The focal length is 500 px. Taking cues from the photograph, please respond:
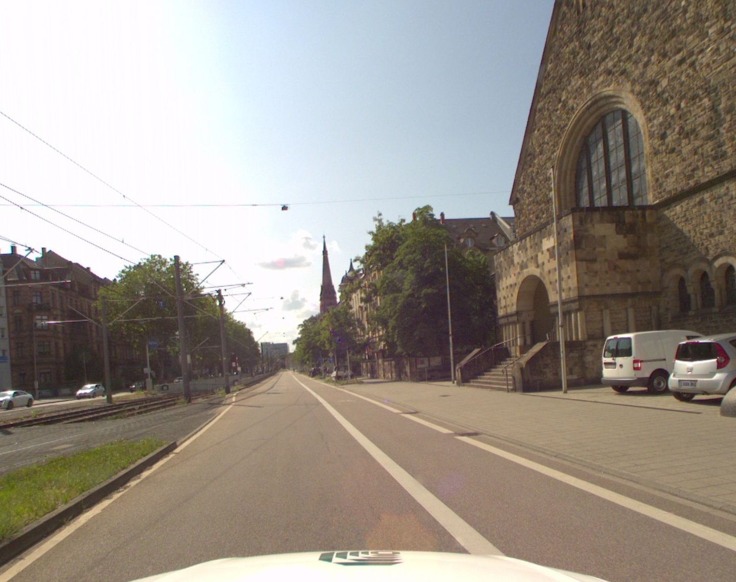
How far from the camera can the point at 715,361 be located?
11.3 m

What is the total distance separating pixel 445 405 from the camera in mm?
16244

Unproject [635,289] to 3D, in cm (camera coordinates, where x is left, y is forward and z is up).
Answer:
(-1046, 1995, -5)

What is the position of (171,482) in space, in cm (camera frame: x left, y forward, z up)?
(281, 669, -270)

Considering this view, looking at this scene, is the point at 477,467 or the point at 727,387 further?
the point at 727,387

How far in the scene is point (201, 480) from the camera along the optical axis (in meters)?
6.65

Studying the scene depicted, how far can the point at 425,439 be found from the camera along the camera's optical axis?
985cm

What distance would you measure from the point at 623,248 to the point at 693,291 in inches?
114

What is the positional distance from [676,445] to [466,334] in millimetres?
25877

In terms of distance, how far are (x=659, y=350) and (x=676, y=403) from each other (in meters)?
2.69

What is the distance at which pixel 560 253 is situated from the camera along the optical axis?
1763cm

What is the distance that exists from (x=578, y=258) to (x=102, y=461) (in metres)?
18.0

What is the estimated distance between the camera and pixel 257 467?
7524 mm

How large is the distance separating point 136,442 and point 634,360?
13348 mm

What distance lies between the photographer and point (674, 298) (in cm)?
1975

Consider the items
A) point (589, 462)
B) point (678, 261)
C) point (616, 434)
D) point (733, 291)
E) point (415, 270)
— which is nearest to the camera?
point (589, 462)

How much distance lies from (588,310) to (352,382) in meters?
22.6

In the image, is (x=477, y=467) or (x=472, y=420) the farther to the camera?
(x=472, y=420)

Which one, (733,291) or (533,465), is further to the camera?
(733,291)

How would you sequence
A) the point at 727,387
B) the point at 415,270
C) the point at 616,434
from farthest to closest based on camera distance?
the point at 415,270 → the point at 727,387 → the point at 616,434

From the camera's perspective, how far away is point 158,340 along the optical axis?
254 ft

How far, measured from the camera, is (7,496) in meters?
5.46

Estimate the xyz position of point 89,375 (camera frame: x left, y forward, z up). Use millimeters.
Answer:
(37486, 64684, -11303)
